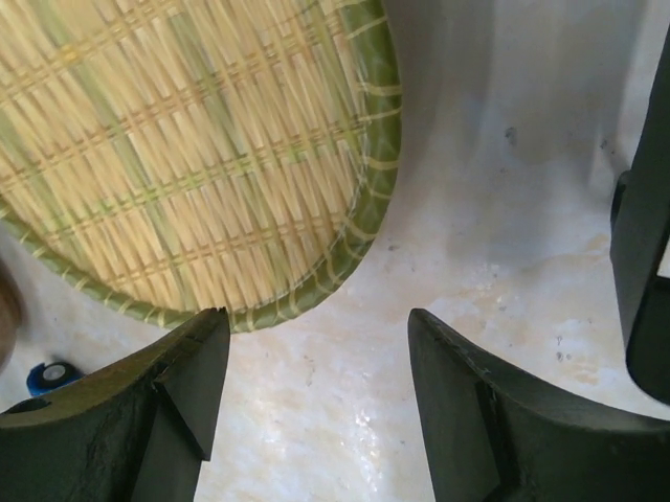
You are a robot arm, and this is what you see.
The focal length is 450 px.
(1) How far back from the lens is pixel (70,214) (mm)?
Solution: around 183 millimetres
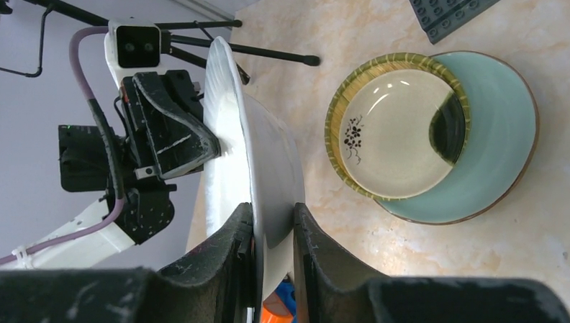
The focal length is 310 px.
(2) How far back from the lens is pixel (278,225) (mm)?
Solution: around 126 millimetres
